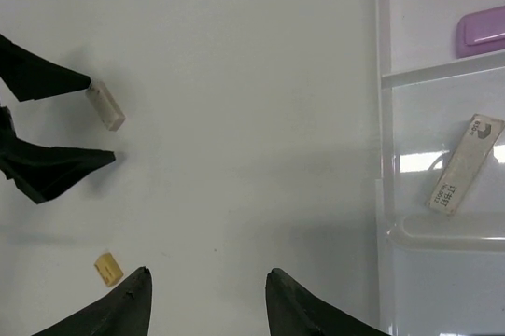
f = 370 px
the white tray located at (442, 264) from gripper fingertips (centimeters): 17.3
